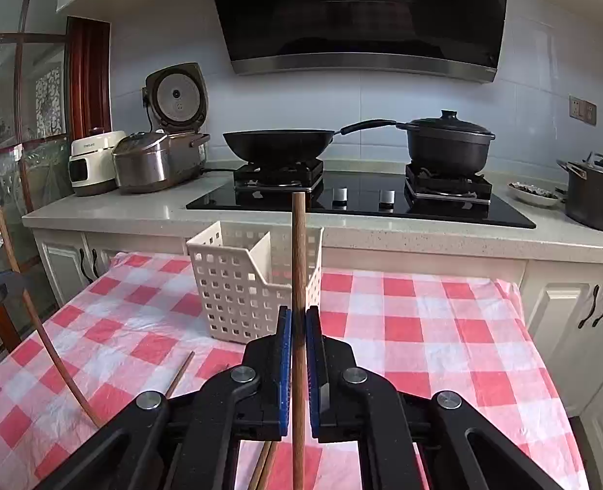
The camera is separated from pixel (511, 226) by 20 inches.
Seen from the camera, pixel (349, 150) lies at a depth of 41 inches.
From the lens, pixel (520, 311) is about 17 inches away.
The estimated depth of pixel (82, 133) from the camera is 43 inches.
